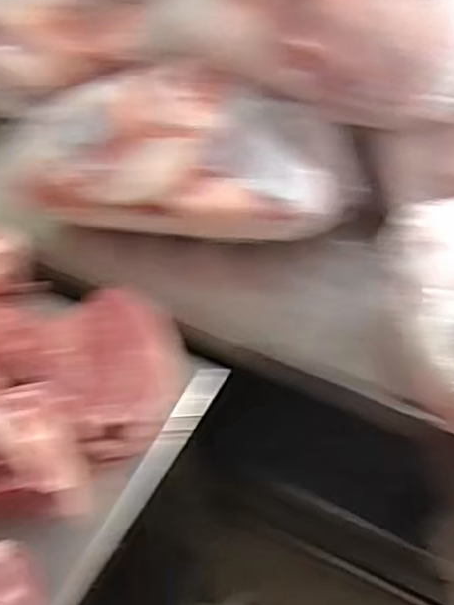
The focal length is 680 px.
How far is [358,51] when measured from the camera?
593 mm

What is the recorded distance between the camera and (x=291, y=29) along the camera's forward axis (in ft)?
2.028

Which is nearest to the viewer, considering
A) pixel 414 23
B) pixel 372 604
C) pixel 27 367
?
pixel 414 23

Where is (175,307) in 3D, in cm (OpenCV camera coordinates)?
(-5.5, 0.5, 71.5)

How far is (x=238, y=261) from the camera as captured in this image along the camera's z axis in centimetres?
73.5

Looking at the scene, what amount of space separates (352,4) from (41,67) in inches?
16.29

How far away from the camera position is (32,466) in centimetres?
56.5

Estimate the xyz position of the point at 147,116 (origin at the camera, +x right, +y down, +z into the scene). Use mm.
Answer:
(-83, -193, 700)

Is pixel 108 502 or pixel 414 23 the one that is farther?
pixel 108 502

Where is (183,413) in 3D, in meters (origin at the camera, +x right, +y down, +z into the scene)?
(-0.044, 0.111, 0.684)

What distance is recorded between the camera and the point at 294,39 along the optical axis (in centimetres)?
61.8

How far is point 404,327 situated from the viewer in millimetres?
534

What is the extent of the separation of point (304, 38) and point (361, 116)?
8.8cm

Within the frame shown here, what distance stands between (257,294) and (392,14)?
297 millimetres

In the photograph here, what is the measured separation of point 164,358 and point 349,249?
0.744 feet

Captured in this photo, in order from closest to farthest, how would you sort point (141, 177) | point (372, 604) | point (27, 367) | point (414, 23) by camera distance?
point (414, 23), point (27, 367), point (141, 177), point (372, 604)

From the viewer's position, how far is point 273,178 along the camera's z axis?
670 millimetres

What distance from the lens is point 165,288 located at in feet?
2.369

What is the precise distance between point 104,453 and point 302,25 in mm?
437

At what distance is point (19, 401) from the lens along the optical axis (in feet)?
1.988

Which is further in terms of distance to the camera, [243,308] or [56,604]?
[243,308]

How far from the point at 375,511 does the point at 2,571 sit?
0.583 meters
